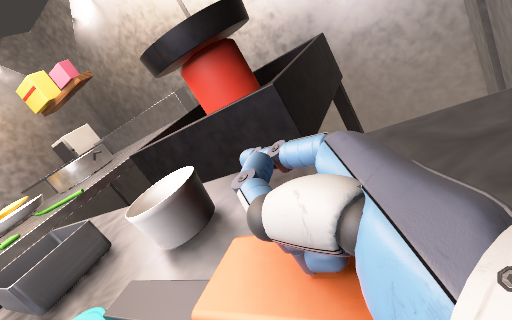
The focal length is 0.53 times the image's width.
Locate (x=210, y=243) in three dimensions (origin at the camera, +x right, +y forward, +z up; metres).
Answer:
(-0.050, 0.308, -0.092)

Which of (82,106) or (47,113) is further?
(82,106)

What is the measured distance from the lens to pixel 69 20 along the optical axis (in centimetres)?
282.4

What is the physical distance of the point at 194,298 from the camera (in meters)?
0.214

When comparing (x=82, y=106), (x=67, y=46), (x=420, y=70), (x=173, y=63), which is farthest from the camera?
(x=82, y=106)

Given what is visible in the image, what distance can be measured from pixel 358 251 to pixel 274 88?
0.766 m

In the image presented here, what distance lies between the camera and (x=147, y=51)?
104.1 cm

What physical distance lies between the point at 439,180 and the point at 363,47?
84.99 inches

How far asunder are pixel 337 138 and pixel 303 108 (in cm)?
83.0

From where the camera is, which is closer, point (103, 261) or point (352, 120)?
point (103, 261)

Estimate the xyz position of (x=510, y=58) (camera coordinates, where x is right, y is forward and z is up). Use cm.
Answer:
(96.3, 105.8, 38.4)

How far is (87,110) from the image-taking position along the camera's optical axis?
3408 millimetres

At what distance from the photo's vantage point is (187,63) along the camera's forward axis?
3.759 feet

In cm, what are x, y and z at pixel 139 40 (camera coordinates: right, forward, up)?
(-109.7, 263.4, 112.5)

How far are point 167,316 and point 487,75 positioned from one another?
2110 millimetres

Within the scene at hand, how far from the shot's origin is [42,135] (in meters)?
2.969

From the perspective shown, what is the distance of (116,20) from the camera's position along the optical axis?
8.559 feet

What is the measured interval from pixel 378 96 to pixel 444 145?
6.745 ft

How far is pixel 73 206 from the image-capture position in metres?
1.345

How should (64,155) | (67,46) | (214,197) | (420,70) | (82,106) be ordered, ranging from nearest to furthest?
1. (214,197)
2. (420,70)
3. (64,155)
4. (67,46)
5. (82,106)

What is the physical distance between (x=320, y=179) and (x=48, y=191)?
2.859m

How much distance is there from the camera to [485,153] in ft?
0.676

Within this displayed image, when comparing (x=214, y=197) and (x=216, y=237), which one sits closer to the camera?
(x=216, y=237)
